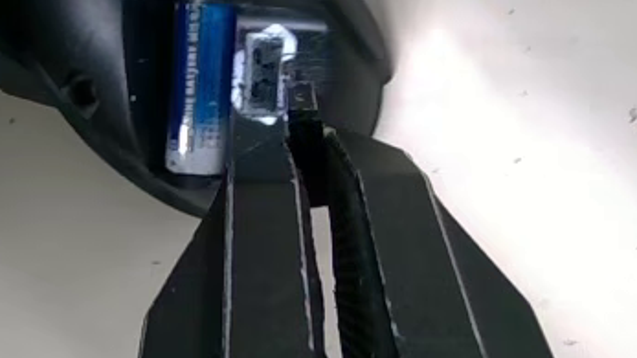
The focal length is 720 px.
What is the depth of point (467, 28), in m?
0.145
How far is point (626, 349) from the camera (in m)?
0.139
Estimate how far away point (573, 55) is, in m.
0.140
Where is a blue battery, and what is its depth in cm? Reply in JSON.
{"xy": [206, 24], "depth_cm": 12.6}
